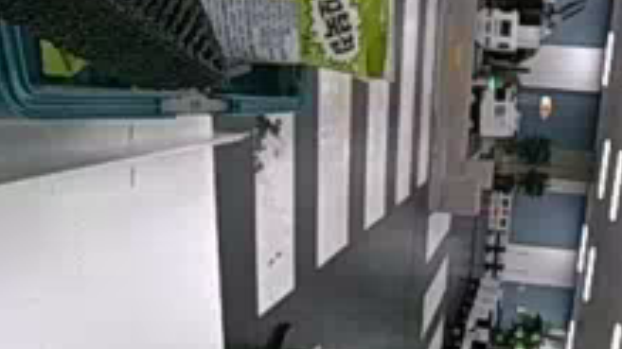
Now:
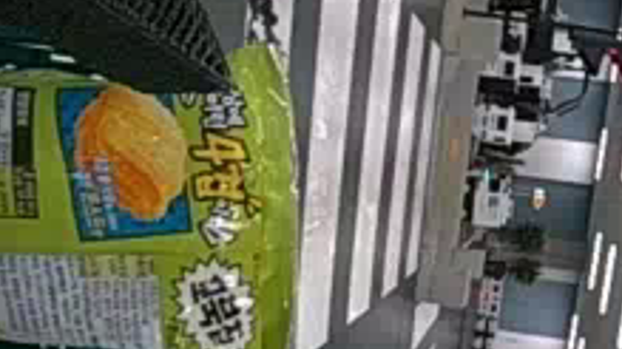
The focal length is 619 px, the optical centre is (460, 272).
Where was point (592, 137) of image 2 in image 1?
[598, 42]
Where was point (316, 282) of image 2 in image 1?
[334, 185]
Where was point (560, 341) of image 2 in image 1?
[571, 253]
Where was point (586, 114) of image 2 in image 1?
[592, 18]
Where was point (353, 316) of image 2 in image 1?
[370, 222]
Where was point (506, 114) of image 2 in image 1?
[510, 19]
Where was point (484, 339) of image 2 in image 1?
[495, 253]
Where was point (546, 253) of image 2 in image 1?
[554, 165]
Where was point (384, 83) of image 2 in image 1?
out of view
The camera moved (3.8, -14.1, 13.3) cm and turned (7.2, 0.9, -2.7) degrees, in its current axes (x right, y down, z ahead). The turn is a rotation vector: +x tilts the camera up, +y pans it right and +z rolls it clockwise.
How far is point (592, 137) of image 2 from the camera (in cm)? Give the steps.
In image 1: (598, 42)
Lens distortion: small
Without the rotation = (598, 42) rotated by (-7.2, -0.9, 2.7) degrees = (591, 134)
Parallax in y = 134 − 137 = -3 px, too small to triangulate
Depth by eye ≈ 1479.6 cm
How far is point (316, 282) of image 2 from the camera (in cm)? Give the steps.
In image 1: (334, 185)
Lens distortion: small
Without the rotation = (334, 185) rotated by (-7.2, -0.9, 2.7) degrees = (328, 257)
Parallax in y = 257 − 282 = -25 px
Pixels from centre = 257 − 272 = -15 px
Depth = (focal length × move down − pixels from centre × move ahead) / parallax = (619 × (-14.1) − (-15) × 13.3) / (-25) = (-8727.9 − (-199.5)) / (-25) = -8528.4 / (-25) = 341.1 cm
